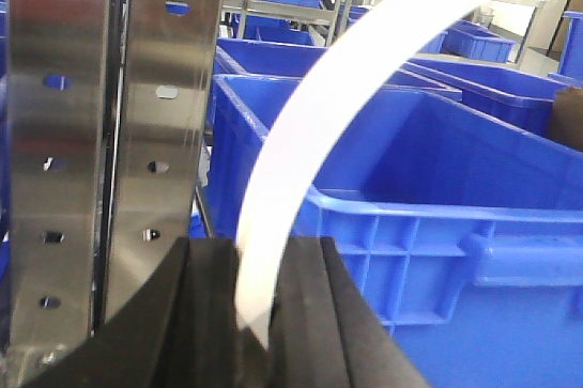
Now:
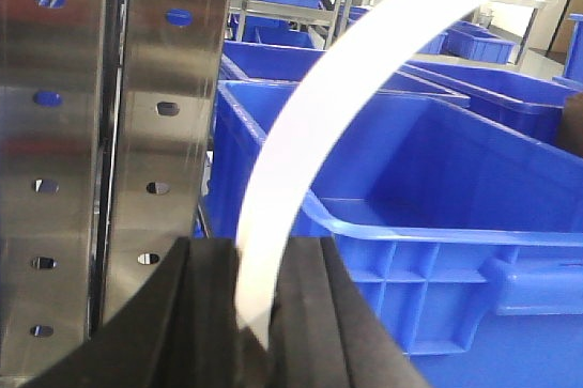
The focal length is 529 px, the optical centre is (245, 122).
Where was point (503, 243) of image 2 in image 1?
[480, 218]
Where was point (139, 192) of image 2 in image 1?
[140, 177]
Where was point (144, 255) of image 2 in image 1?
[146, 231]
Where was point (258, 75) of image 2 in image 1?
[257, 70]
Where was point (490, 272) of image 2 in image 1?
[469, 246]
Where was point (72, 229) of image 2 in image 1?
[78, 211]
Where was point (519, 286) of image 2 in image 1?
[495, 259]
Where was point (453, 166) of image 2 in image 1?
[445, 157]
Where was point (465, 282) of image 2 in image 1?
[446, 256]
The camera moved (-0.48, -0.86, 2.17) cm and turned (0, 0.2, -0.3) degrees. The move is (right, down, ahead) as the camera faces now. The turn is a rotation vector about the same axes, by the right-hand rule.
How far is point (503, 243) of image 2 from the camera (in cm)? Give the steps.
Match in image 1: (480, 218)
Lens distortion: small
Without the rotation = (480, 218) rotated by (0, -0.2, 0.3) degrees = (477, 219)
Parallax in x = 477 - 503 = -26 px
Pixels from centre = 477 - 245 = 232 px
Depth = (focal length × move right - pixels from centre × move ahead) / parallax = (529 × (-0.48) - 232 × 2.17) / (-26) = (-253.92 - 503.44) / (-26) = -757.36 / (-26) = 29.1 cm
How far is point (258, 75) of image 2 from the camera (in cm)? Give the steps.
Match in image 1: (257, 70)
Lens distortion: small
Without the rotation = (257, 70) rotated by (0, -0.2, 0.3) degrees = (255, 70)
Parallax in y = 70 - 75 = -5 px, too small to triangulate
Estimated depth ≈ 116.2 cm
